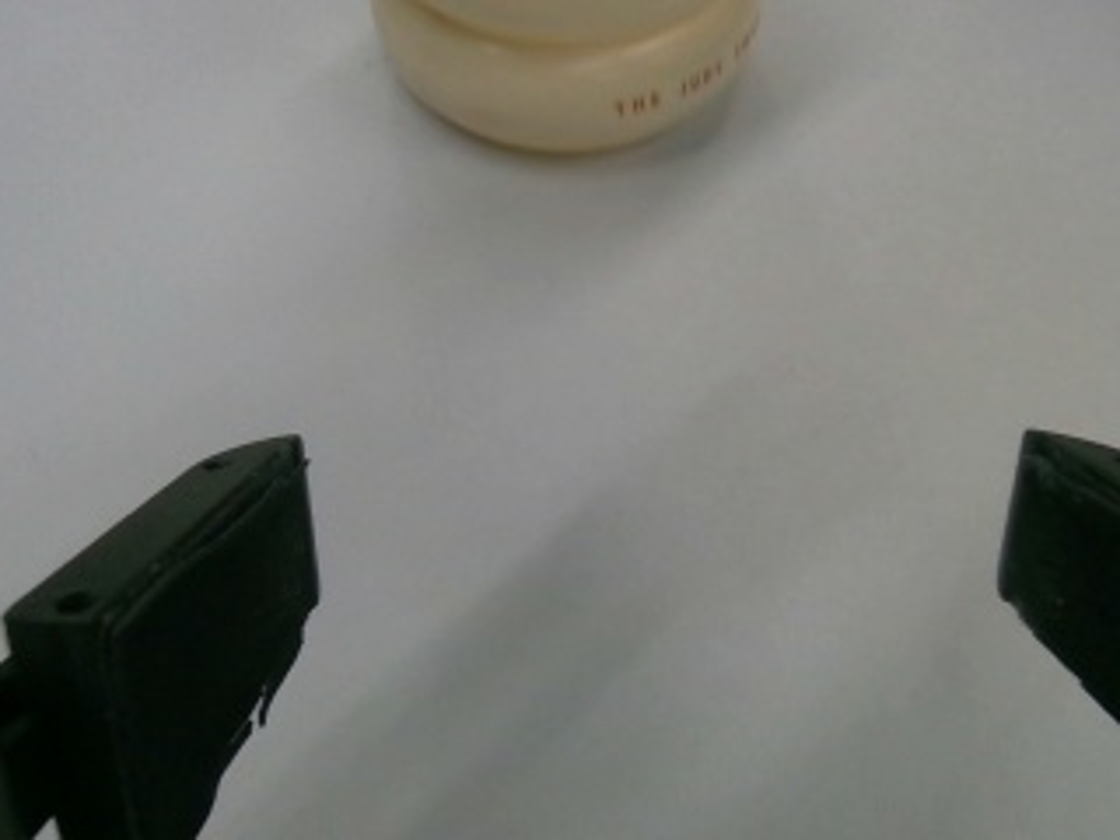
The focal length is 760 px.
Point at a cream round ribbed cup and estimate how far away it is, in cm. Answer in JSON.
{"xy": [554, 75], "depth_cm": 17.0}
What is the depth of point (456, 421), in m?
0.165
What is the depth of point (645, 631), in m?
0.146
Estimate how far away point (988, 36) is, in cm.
22.5
